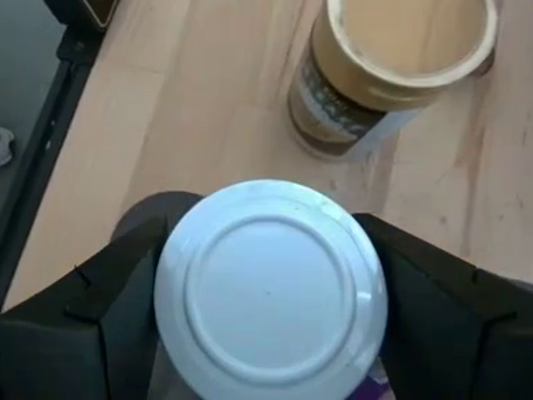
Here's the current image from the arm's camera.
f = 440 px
The white-lidded container at (270, 284) lies roughly 2.6 cm from the fingertips.
